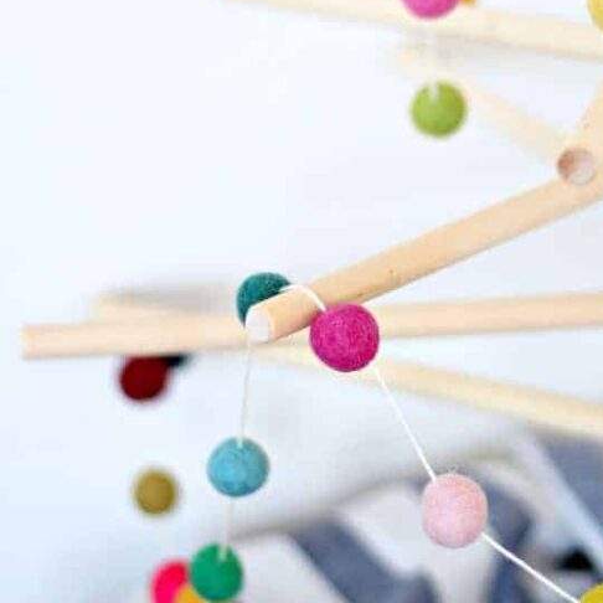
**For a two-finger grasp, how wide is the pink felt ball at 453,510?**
I'd say 2.2 cm.

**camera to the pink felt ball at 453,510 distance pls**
The pink felt ball at 453,510 sits about 86.4 cm away.

